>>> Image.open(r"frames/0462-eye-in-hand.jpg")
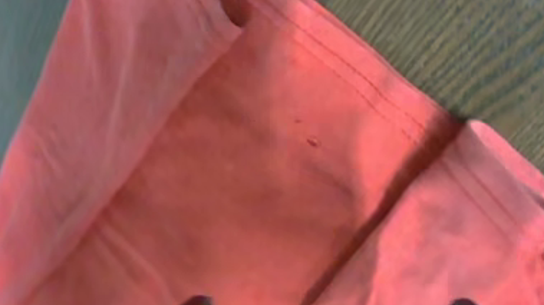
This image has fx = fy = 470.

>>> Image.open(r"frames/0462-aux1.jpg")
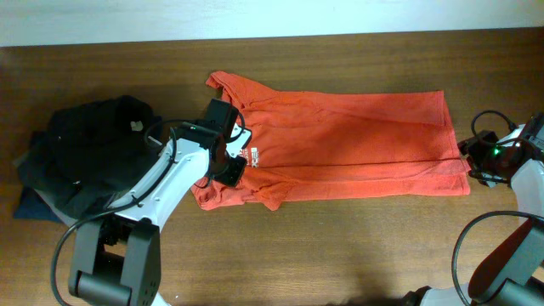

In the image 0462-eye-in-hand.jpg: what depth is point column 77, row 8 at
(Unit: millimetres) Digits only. 264
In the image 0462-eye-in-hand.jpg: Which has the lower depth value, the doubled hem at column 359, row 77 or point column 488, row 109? point column 488, row 109
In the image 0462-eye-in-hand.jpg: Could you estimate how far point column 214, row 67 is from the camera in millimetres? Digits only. 217
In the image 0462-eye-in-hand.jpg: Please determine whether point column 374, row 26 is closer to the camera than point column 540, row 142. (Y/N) N.
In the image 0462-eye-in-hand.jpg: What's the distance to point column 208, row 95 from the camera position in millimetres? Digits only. 221
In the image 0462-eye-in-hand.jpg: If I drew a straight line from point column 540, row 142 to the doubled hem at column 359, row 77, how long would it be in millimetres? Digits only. 69
